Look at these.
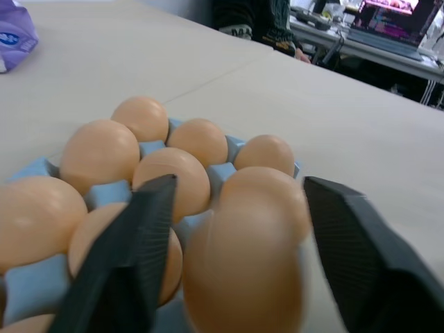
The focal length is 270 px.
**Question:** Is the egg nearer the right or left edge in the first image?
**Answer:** left

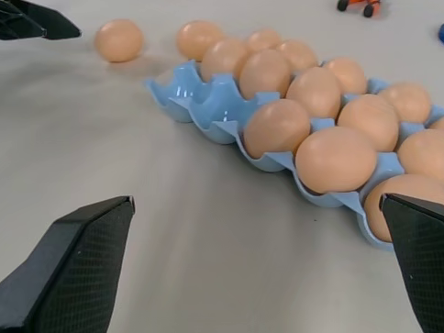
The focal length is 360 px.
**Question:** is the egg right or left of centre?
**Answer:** right

